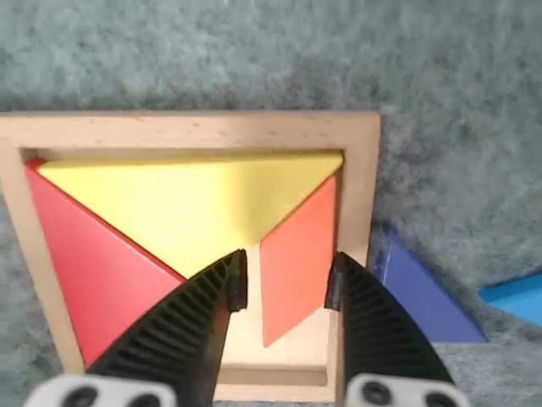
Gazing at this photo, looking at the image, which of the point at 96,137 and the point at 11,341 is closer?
the point at 96,137

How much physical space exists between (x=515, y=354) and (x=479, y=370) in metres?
0.016

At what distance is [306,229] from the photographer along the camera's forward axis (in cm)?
13.0

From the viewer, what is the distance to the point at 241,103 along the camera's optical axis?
0.121 meters

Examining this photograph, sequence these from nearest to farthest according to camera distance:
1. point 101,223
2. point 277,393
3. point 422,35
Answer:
1. point 422,35
2. point 101,223
3. point 277,393

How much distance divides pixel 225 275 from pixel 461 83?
9.1cm

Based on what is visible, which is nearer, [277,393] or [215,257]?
[215,257]

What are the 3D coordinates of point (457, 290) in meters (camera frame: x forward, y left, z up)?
(0.148, -0.069, -0.033)

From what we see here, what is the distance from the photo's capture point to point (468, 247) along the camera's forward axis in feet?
0.460

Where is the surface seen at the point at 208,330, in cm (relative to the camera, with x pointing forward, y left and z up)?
(9.2, 1.7, -3.0)

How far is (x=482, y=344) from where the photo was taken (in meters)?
0.159

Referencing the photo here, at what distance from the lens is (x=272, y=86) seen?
119 mm

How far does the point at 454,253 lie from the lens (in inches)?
5.57

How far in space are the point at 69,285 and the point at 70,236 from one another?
0.071 ft

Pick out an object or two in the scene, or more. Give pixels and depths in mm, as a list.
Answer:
- yellow triangle (196, 199): 127 mm
- dark blue triangle (419, 292): 140 mm

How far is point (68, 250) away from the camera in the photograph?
0.136 meters

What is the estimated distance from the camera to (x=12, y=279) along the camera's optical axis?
15.3 centimetres

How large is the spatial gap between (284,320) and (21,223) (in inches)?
3.96
